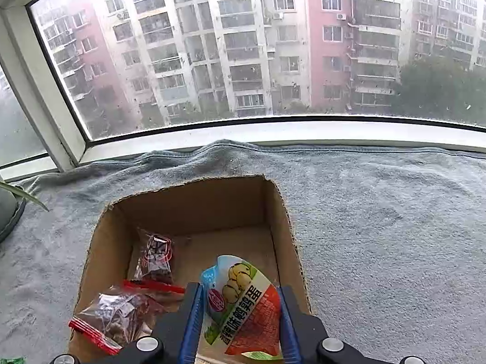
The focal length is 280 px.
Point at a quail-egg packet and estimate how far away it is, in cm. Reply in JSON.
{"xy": [243, 302], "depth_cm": 10.5}
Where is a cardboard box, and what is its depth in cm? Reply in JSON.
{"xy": [238, 216], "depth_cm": 28.4}
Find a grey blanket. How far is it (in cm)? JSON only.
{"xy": [460, 261], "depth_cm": 22.4}
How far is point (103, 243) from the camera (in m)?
0.25
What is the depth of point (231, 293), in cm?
10.6
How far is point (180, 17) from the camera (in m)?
0.28
